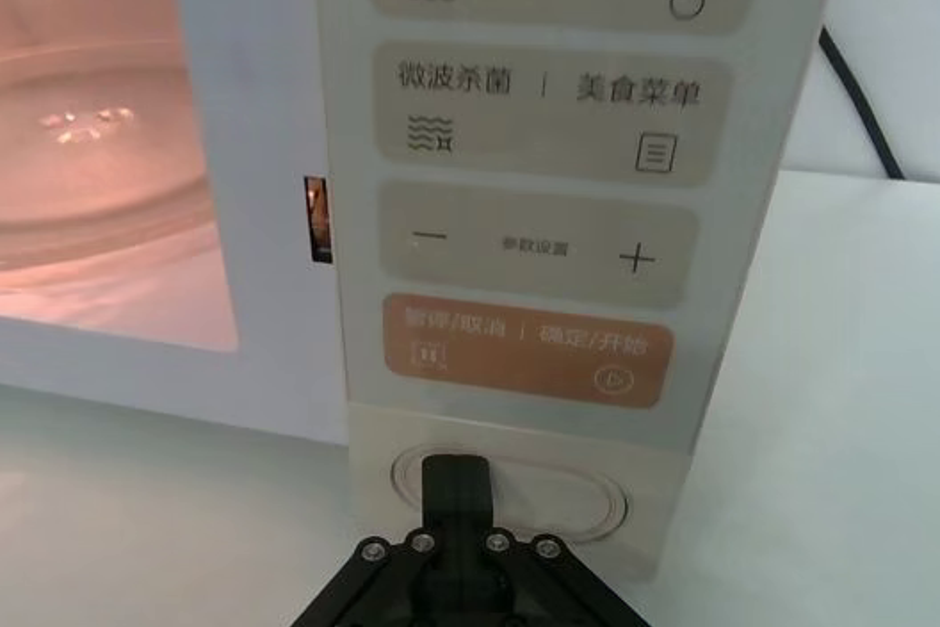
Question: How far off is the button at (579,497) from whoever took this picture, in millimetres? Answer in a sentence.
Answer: The camera is separated from the button at (579,497) by 166 mm.

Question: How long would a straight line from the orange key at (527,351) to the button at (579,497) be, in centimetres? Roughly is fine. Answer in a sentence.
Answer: In the real scene, the orange key at (527,351) and the button at (579,497) are separated by 5 cm, point to point.

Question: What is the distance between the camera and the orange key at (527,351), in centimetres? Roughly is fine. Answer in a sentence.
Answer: The orange key at (527,351) is at a depth of 15 cm.

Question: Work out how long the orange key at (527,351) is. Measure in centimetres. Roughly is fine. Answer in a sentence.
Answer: The actual length of the orange key at (527,351) is close to 6 cm.

